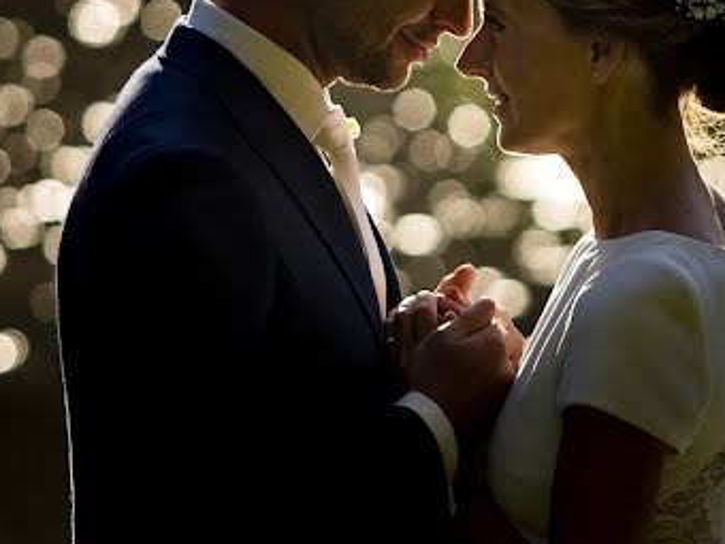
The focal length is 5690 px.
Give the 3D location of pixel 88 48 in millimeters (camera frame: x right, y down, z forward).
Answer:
(-2251, -1839, 46861)

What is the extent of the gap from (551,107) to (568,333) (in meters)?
0.50

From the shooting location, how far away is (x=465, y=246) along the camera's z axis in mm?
33405

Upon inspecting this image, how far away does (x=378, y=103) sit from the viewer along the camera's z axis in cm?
4424

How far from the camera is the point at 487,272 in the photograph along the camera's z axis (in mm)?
31307

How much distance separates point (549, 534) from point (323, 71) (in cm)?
76

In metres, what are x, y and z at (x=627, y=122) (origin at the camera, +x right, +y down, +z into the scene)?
(0.40, -0.23, 8.65)

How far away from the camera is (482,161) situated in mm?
39285

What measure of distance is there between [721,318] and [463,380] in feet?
1.33

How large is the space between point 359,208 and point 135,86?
1.78 ft

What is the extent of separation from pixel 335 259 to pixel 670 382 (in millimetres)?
529

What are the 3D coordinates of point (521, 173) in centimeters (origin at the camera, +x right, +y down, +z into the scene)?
(107, -66, 3828)

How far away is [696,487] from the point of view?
8.57 meters

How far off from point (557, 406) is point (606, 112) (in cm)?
59

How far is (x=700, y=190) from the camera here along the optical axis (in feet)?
28.4

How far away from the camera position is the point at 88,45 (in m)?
47.0

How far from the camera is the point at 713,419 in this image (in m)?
8.35

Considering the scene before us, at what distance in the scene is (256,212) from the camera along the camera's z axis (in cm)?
761
